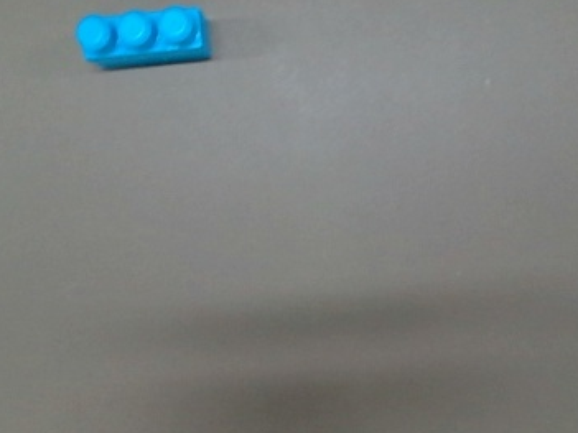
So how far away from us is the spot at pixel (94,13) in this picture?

About 0.538 m

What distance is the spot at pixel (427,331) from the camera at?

About 0.536 m

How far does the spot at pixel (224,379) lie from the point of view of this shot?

About 0.549 m

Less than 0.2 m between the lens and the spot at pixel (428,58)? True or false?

False

